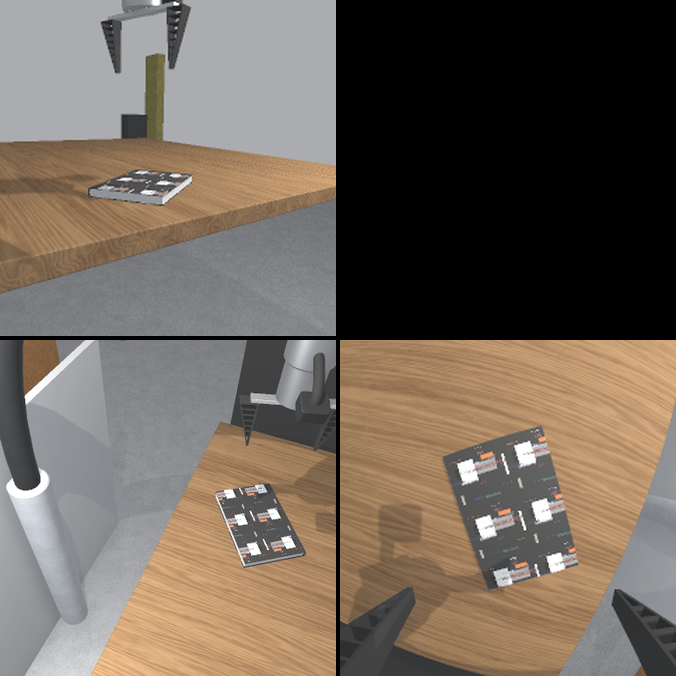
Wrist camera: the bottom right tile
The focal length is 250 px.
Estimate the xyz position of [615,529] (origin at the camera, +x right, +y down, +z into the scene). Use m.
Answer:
(0.145, 0.027, 0.320)

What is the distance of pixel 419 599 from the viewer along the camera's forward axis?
342 millimetres

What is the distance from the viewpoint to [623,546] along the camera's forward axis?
0.323m

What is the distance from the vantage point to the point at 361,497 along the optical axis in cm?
32.1

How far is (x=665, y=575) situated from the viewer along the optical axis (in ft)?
2.077

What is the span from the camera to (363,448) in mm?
310

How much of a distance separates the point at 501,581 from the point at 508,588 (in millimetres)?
25

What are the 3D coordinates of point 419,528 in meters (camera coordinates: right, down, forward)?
(-0.120, 0.026, 0.325)

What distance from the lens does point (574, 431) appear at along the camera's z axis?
0.302m

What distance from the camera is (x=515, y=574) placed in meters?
0.317

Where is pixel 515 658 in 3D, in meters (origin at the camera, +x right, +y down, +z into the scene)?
(0.012, 0.241, 0.355)

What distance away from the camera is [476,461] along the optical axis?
0.296 meters

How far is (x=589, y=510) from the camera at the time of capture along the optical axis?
31.7 centimetres
